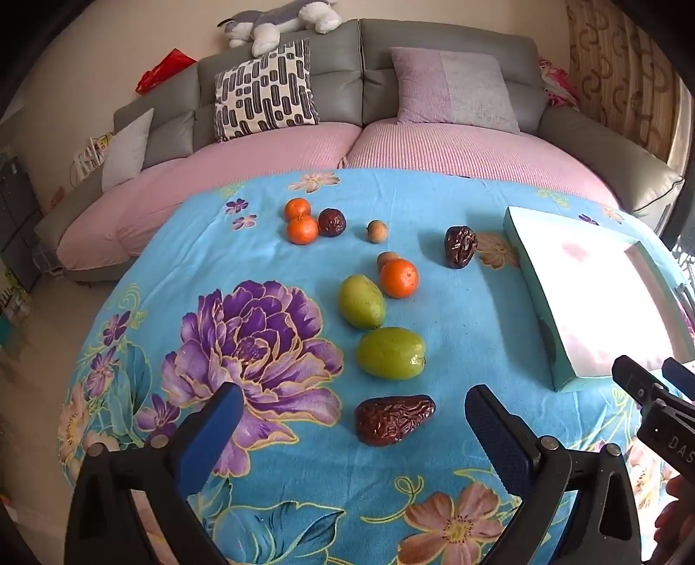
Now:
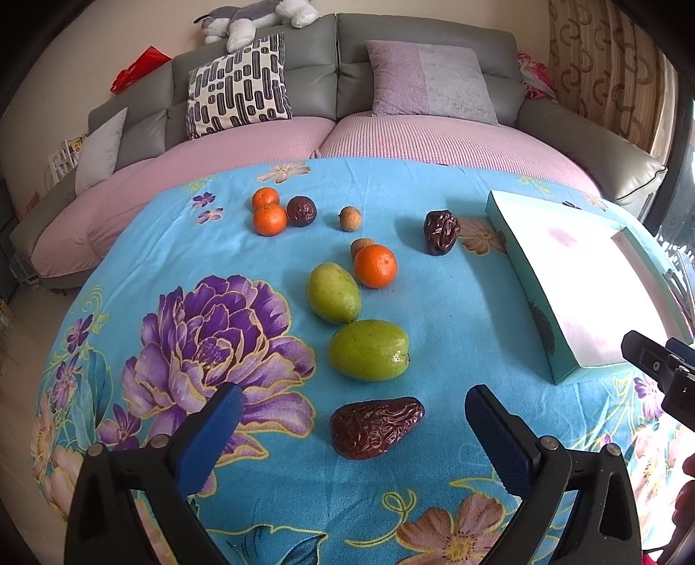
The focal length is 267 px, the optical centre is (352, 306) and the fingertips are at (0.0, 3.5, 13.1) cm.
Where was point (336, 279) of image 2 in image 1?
[365, 290]
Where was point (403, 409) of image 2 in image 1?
[417, 405]
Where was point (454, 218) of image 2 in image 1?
[472, 234]
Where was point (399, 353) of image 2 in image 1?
[416, 357]
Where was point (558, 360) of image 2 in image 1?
[558, 370]
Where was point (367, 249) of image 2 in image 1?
[392, 262]
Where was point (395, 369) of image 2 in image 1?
[412, 370]
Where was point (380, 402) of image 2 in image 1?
[398, 397]
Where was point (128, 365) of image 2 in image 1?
[168, 359]
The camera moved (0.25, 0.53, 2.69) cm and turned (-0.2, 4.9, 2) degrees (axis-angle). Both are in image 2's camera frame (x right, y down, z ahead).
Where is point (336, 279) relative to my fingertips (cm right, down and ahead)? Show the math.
Same point in image 1: (365, 290)
Lens distortion: small
Without the rotation = (365, 290) rotated by (0.2, -4.9, -2) degrees = (342, 289)
Disparity in y = 289 - 279 = 10 px
Pixels from centre = 289 - 306 = -17 px
Depth = (focal length · move down - pixels from centre · move ahead) / disparity = (267 · 0.53 - (-17) · 2.69) / 10 = (141.51 - (-45.73)) / 10 = 187.24 / 10 = 18.7 cm
Right of the camera = (x - centre x) · depth / focal length = (336 - 352) · 18.7 / 267 = -1.1 cm
Down from the camera = (y - centre y) · depth / focal length = (279 - 306) · 18.7 / 267 = -1.9 cm
From the fingertips = (right, down, depth) - fingertips = (-1.1, -1.9, 18.7) - (0.0, 3.5, 13.1) = (-1.1, -5.4, 5.6) cm
Would the fingertips close on that exact spot? no
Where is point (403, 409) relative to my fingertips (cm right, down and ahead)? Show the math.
Same point in image 1: (417, 405)
Lens distortion: small
Without the rotation = (417, 405) rotated by (0.2, -4.9, -2) degrees = (396, 400)
Disparity in y = 400 - 409 = -9 px, too small to triangulate
Estimated depth ≈ 13.9 cm
Right of the camera ≈ 2.9 cm
Down from the camera ≈ 5.7 cm
From the fingertips = (right, down, depth) - fingertips = (2.9, 5.7, 13.9) - (0.0, 3.5, 13.1) = (2.9, 2.2, 0.8) cm
Would the fingertips close on that exact spot? no
